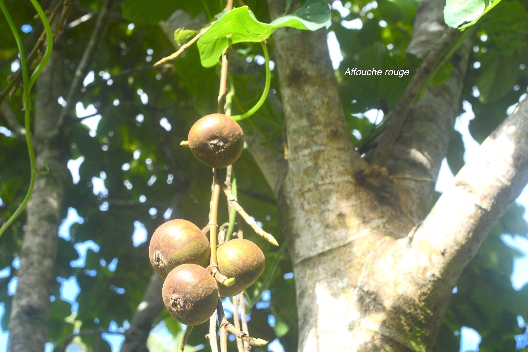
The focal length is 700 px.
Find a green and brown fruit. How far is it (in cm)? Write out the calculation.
Location: (177, 246)
Opposite edges: (148, 254), (207, 240)
Size in pixels = sqrt((207 - 148)^2 + (254 - 240)^2) = 61 px
Real size: about 3.2 cm
Depth = focal length * real size / size in pixels = 700 * 3.2 / 61 = 36.7 cm
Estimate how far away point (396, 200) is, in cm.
55.5
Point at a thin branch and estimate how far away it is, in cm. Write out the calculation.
Location: (412, 95)
Opposite edges: (372, 163), (451, 28)
Size in pixels = sqrt((451 - 372)^2 + (163 - 28)^2) = 156 px
Real size: about 12.6 cm
Depth = focal length * real size / size in pixels = 700 * 12.6 / 156 = 56.5 cm
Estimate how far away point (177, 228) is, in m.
0.376
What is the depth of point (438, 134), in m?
0.640
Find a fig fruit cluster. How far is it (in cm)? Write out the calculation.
Location: (192, 274)
Opposite edges: (150, 262), (257, 277)
Size in pixels = sqrt((257 - 150)^2 + (277 - 262)^2) = 108 px
Real size: about 5.7 cm
Depth = focal length * real size / size in pixels = 700 * 5.7 / 108 = 36.9 cm
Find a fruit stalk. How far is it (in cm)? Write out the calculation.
Location: (214, 216)
Opposite edges: (212, 266), (215, 169)
Size in pixels = sqrt((215 - 212)^2 + (266 - 169)^2) = 97 px
Real size: about 5.3 cm
Depth = focal length * real size / size in pixels = 700 * 5.3 / 97 = 38.2 cm
